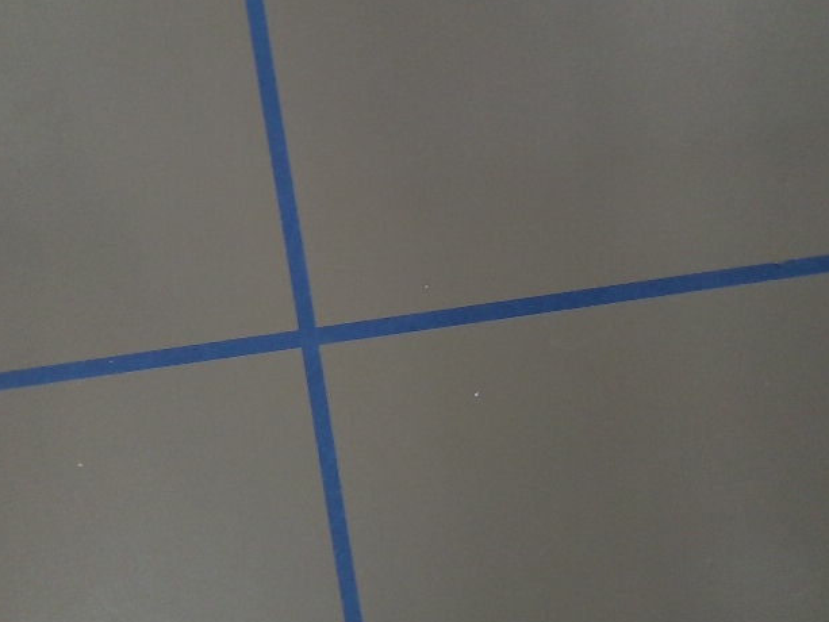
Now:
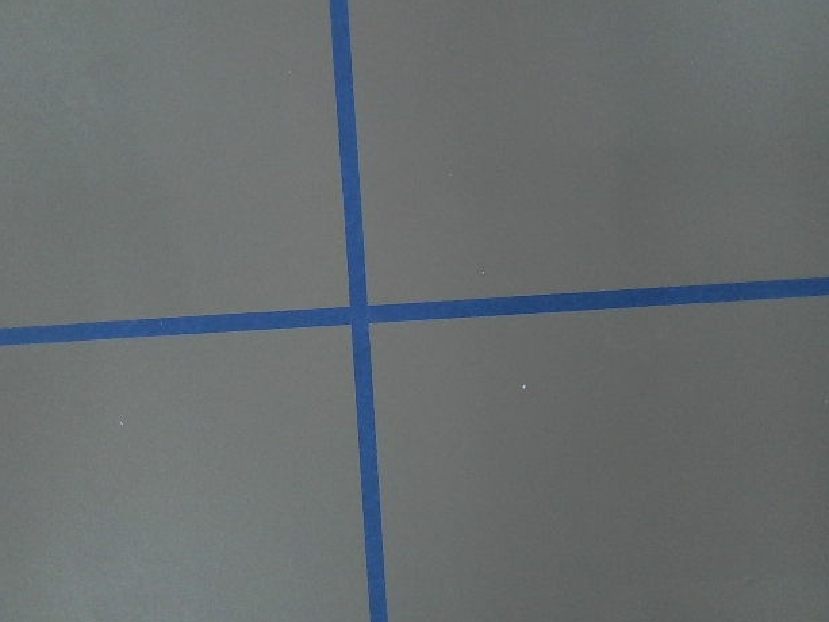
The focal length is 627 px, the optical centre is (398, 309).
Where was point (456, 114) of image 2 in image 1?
[387, 132]
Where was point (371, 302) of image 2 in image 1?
[319, 324]
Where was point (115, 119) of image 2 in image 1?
[46, 162]
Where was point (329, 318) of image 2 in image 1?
[279, 343]
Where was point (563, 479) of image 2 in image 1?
[521, 481]
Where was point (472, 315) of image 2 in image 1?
[420, 329]
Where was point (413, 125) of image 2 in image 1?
[345, 145]
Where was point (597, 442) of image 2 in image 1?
[551, 442]
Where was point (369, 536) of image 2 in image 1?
[337, 553]
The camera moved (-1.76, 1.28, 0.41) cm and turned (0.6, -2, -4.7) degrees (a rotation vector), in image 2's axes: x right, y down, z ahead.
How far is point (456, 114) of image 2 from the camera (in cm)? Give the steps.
In image 1: (387, 132)
Lens distortion: small
With the camera's turn undone = (387, 132) rotated by (-0.6, 2, 4.7) degrees = (423, 140)
Shift in x = 423 - 456 = -33 px
Pixels from centre = 423 - 398 = 25 px
Depth = (focal length * move right - pixels from centre * move ahead) / shift = (627 * (-1.76) - 25 * 0.41) / (-33) = (-1103.52 - 10.25) / (-33) = -1113.77 / (-33) = 33.8 cm
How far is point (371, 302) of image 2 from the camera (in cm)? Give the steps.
In image 1: (319, 324)
Lens distortion: small
With the camera's turn undone = (319, 324) rotated by (-0.6, 2, 4.7) degrees = (340, 325)
Shift in x = 340 - 371 = -31 px
Pixels from centre = 340 - 398 = -58 px
Depth = (focal length * move right - pixels from centre * move ahead) / shift = (627 * (-1.76) - (-58) * 0.41) / (-31) = (-1103.52 - (-23.78)) / (-31) = -1079.74 / (-31) = 34.8 cm
